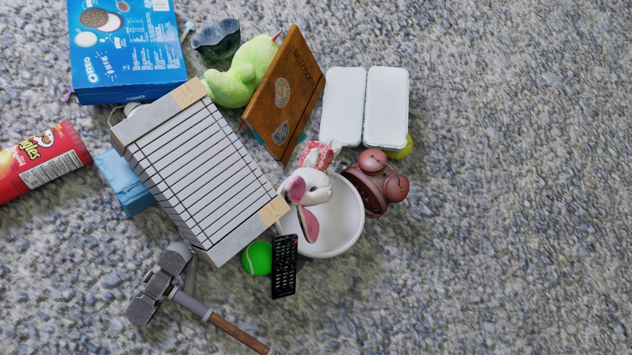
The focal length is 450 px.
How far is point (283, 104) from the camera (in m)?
0.903
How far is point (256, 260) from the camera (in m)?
0.801
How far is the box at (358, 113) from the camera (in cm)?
97.8
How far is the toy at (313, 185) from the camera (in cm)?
80.6
